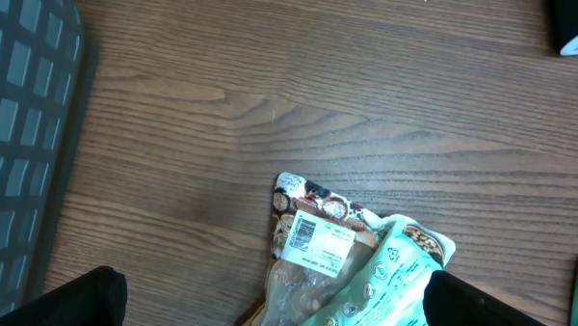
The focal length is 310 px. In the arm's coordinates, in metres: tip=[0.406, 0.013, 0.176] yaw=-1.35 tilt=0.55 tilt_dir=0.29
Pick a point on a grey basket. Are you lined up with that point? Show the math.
Grey basket: at (22, 34)
Going straight down, the gripper lands at: (277, 235)
Offset right in the picture ≈ -0.156 m
Offset up in the picture ≈ 0.125 m
Picture right, in the arm's axes = (cos(yaw), sin(yaw)) = (cos(-1.35), sin(-1.35)) = (0.219, -0.976)
Picture up, in the arm's axes = (-sin(yaw), cos(yaw)) = (0.976, 0.219)
Move = offset right × picture right + offset up × picture up = -0.156 × (0.219, -0.976) + 0.125 × (0.976, 0.219) = (0.088, 0.180) m
New position = tip + move = (0.406, 0.013) + (0.088, 0.180) = (0.494, 0.193) m
Length of the move = √(0.088² + 0.180²) = 0.200 m
Lined up (within 0.02 m)? 0.200 ≥ 0.02, so no
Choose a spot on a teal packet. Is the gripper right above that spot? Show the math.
Teal packet: at (371, 316)
Going straight down, the gripper lands at: (277, 235)
Offset right in the picture ≈ 0.068 m
Offset up in the picture ≈ -0.054 m
Picture right, in the arm's axes = (cos(yaw), sin(yaw)) = (cos(-1.35), sin(-1.35)) = (0.219, -0.976)
Picture up, in the arm's axes = (-sin(yaw), cos(yaw)) = (0.976, 0.219)
Move = offset right × picture right + offset up × picture up = 0.068 × (0.219, -0.976) + (-0.054) × (0.976, 0.219) = (-0.038, -0.078) m
New position = tip + move = (0.406, 0.013) + (-0.038, -0.078) = (0.368, -0.065) m
Length of the move = √((-0.038)² + (-0.078)²) = 0.087 m
Lined up (within 0.02 m)? 0.087 ≥ 0.02, so no
